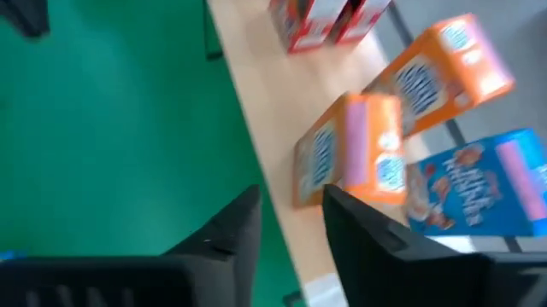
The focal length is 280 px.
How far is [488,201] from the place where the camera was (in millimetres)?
208

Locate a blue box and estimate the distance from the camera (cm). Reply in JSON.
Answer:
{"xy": [474, 183], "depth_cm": 21.6}

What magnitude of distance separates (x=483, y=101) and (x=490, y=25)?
2123 mm

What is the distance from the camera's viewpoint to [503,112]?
5.179 feet

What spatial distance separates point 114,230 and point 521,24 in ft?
8.274

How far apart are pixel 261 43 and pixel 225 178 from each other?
0.201 meters

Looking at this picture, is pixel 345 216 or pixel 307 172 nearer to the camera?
pixel 345 216

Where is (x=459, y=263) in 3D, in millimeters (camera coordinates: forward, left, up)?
(42, -29, -17)

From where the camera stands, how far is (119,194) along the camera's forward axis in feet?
1.270

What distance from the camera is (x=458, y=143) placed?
1459 millimetres

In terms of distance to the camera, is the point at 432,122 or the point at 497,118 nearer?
the point at 432,122

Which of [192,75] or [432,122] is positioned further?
[192,75]

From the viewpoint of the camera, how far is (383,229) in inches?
2.75

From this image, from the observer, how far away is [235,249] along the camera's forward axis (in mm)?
61

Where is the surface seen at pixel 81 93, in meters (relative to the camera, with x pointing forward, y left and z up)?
(0.414, 0.287, 0.089)

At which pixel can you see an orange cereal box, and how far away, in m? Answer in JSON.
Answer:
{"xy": [355, 158], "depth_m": 0.172}

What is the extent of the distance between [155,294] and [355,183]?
14.8 cm

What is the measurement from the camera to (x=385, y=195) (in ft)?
0.557

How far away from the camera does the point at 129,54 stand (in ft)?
1.461
